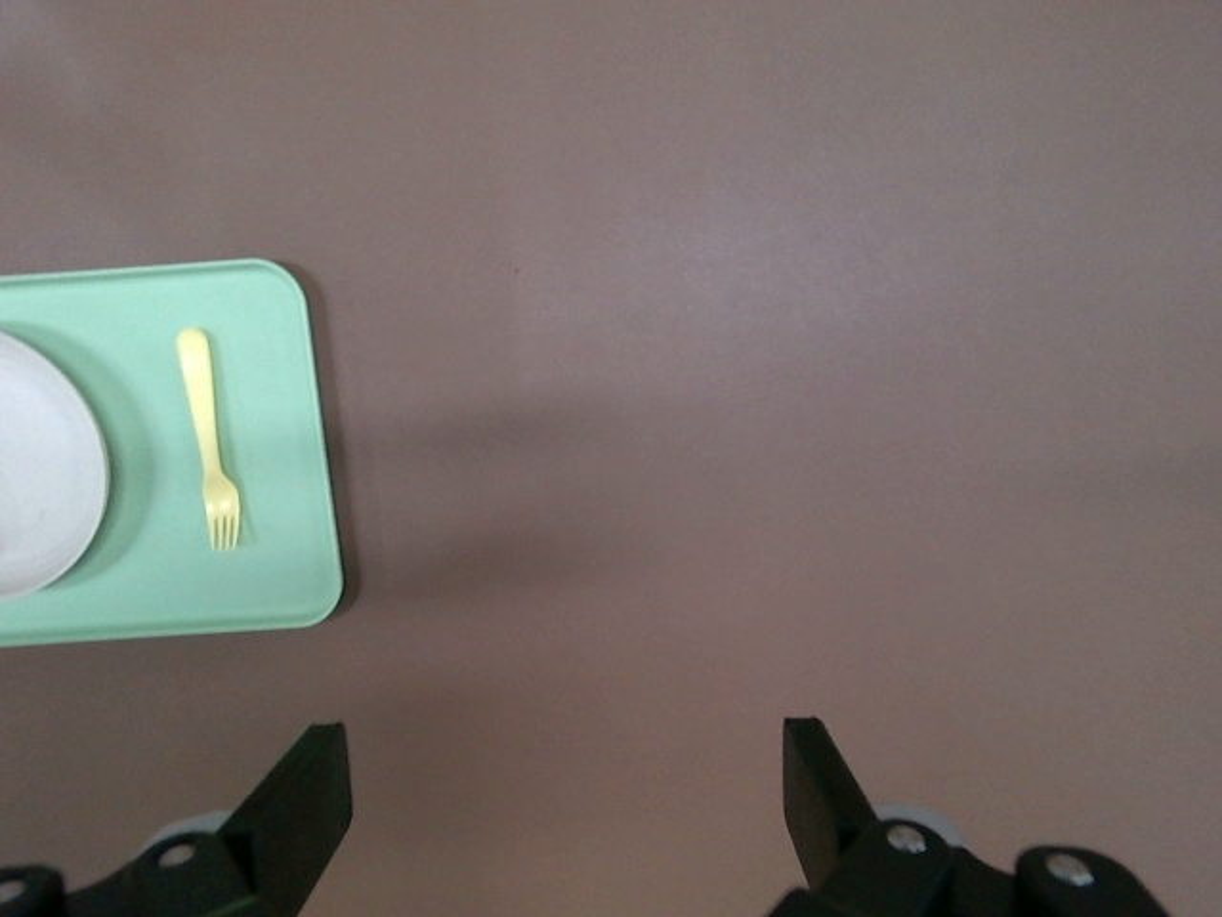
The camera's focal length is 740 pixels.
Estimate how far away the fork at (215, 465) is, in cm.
53.0
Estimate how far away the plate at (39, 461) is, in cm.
54.6
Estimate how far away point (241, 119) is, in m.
0.49
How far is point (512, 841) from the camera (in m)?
0.59
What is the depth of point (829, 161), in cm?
49.6
